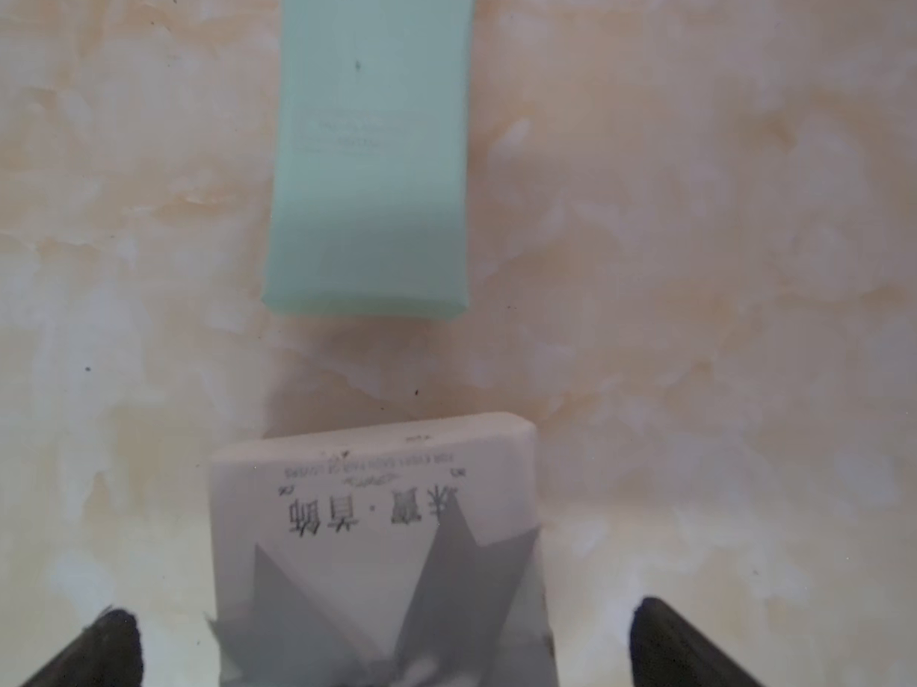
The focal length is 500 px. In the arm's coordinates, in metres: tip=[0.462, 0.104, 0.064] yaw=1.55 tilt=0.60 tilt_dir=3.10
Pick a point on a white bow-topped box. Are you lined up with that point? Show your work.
White bow-topped box: pixel (368, 493)
Going straight down, the gripper lands at: (387, 614)
Error right in the picture ≈ -0.003 m
Error up in the picture ≈ 0.024 m
Picture right, in the arm's axes = (cos(yaw), sin(yaw)) = (cos(1.55), sin(1.55)) = (0.021, 1.000)
Picture up, in the arm's axes = (-sin(yaw), cos(yaw)) = (-1.000, 0.021)
Move = error right × picture right + error up × picture up = -0.003 × (0.021, 1.000) + 0.024 × (-1.000, 0.021) = (-0.024, -0.002) m
New position = tip + move = (0.462, 0.104) + (-0.024, -0.002) = (0.438, 0.102) m
Length of the move = √((-0.024)² + (-0.002)²) = 0.024 m
Lined up (within 0.02 m)? 0.024 ≥ 0.02, so no
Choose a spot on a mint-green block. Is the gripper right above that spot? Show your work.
Mint-green block: pixel (368, 151)
Going straight down, the gripper lands at: (387, 614)
Error right in the picture ≈ -0.005 m
Error up in the picture ≈ 0.099 m
Picture right, in the arm's axes = (cos(yaw), sin(yaw)) = (cos(1.55), sin(1.55)) = (0.021, 1.000)
Picture up, in the arm's axes = (-sin(yaw), cos(yaw)) = (-1.000, 0.021)
Move = error right × picture right + error up × picture up = -0.005 × (0.021, 1.000) + 0.099 × (-1.000, 0.021) = (-0.099, -0.003) m
New position = tip + move = (0.462, 0.104) + (-0.099, -0.003) = (0.363, 0.101) m
Length of the move = √((-0.099)² + (-0.003)²) = 0.099 m
Lined up (within 0.02 m)? 0.099 ≥ 0.02, so no
